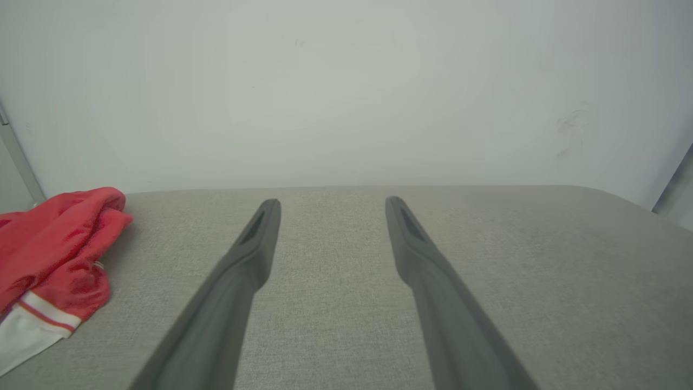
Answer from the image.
Question: Depth reading at the spot at (127, 297)? (Unit: centimetres)
Answer: 25.0 centimetres

Question: How far would I have to move to get from the spot at (150, 162) to the spot at (110, 361) in a straight line? (Unit: centimetres)
Answer: 53.7 centimetres

Question: how about the spot at (629, 245), is it farther than 77 centimetres from the camera
Yes or no?
Answer: no

Question: How far off is the spot at (110, 361) from whoever took this picture? (Unit: centimetres)
Answer: 19.7 centimetres

Question: Roughly how far is the spot at (127, 297) from the spot at (71, 277) in the actual scene? (Unit: centimetres)
Answer: 4.9 centimetres

